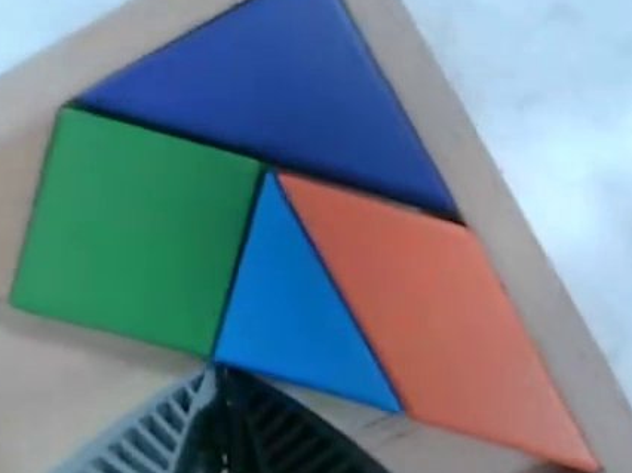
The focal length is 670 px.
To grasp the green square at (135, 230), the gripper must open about 0.038 meters.
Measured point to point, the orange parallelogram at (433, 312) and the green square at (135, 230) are 0.056 meters apart.
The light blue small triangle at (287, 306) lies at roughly 0.120 meters from the camera.
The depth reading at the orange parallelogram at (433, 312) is 0.121 meters.
